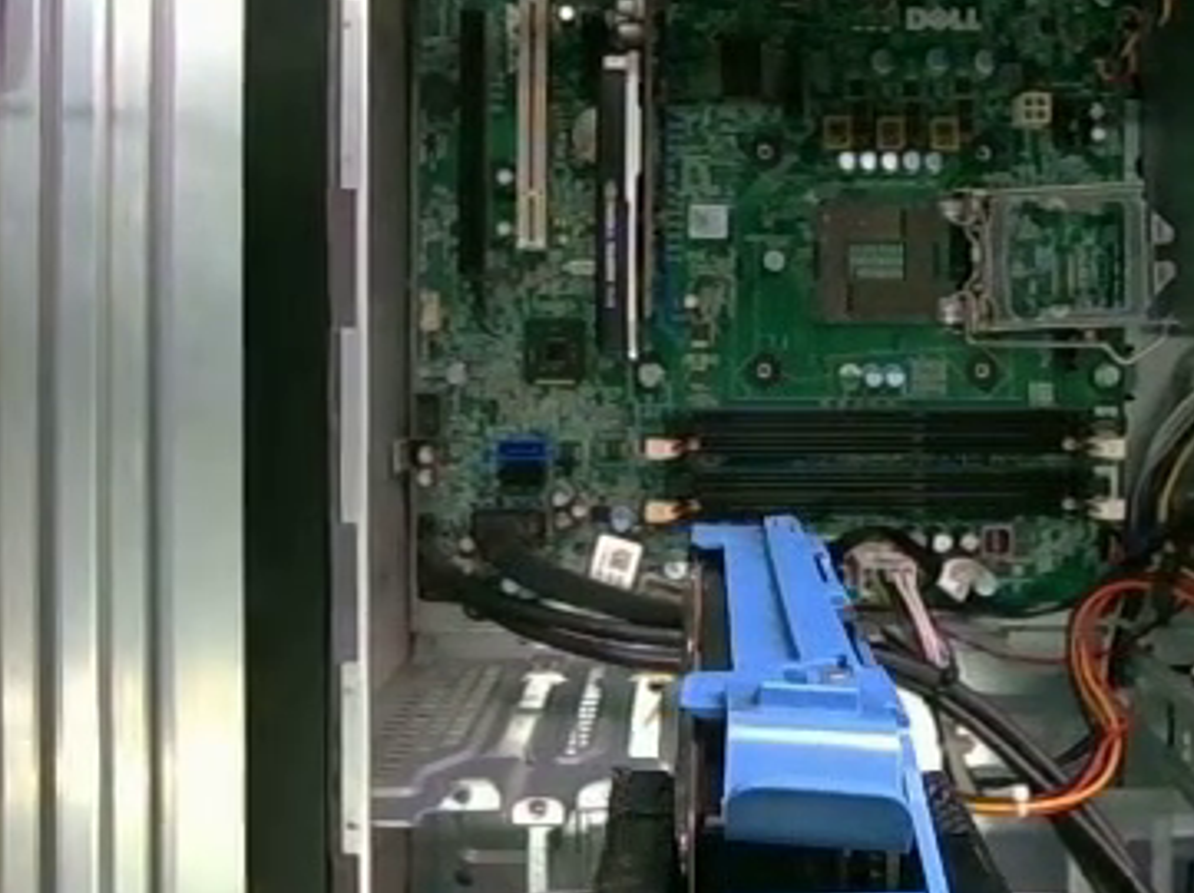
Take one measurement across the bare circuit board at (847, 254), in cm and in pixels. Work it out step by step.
Actual size: about 24.5 cm
Opposite edges: (417, 233), (1150, 269)
Apparent size = sqrt((1150 - 417)^2 + (269 - 233)^2) = 734 px
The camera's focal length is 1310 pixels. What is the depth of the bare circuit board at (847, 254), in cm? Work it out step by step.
Depth = focal length * actual size / apparent size = 1310 * 24.5 / 734 = 43.7 cm
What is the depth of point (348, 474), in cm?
29.3
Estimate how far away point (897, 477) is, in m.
0.443
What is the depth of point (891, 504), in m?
0.443
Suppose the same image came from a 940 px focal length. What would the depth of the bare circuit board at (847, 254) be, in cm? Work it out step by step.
Depth = focal length * actual size / apparent size = 940 * 24.5 / 734 = 31.4 cm
